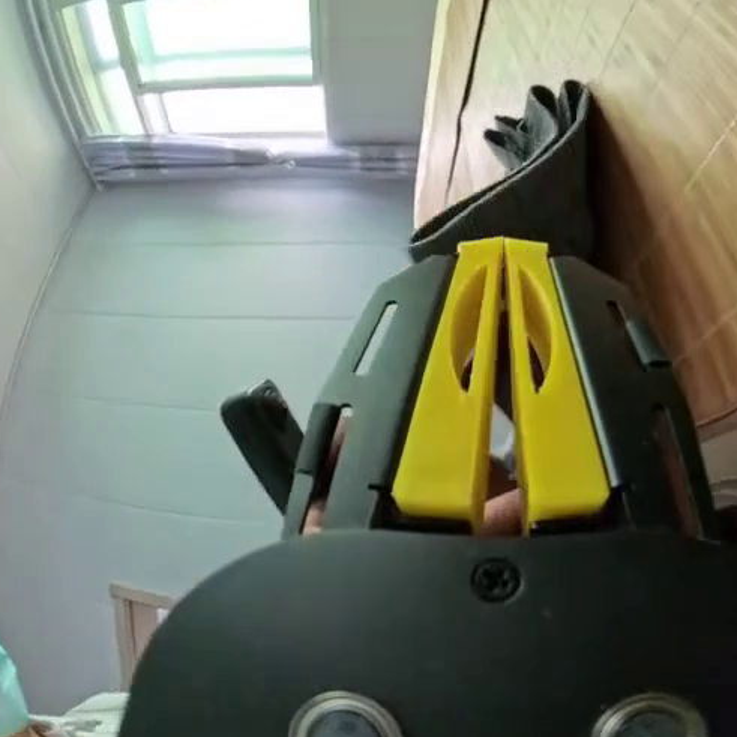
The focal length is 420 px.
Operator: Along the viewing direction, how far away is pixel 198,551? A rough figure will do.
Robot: 226 centimetres.
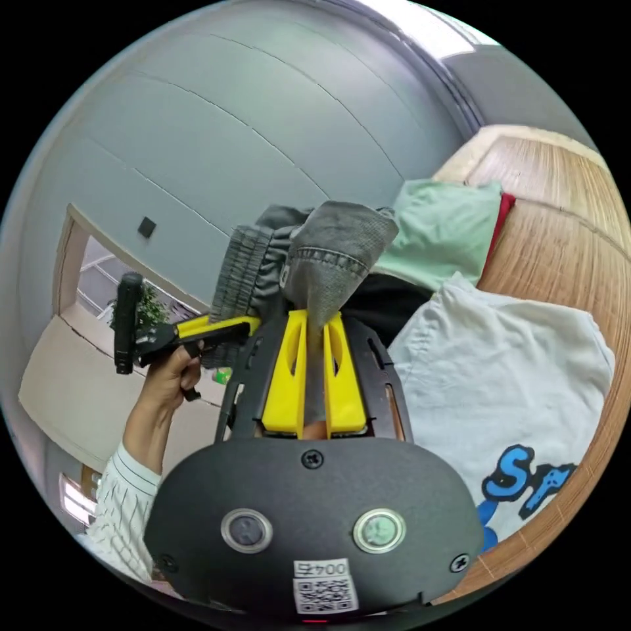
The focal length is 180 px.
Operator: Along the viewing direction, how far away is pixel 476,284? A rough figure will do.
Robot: 21 centimetres.
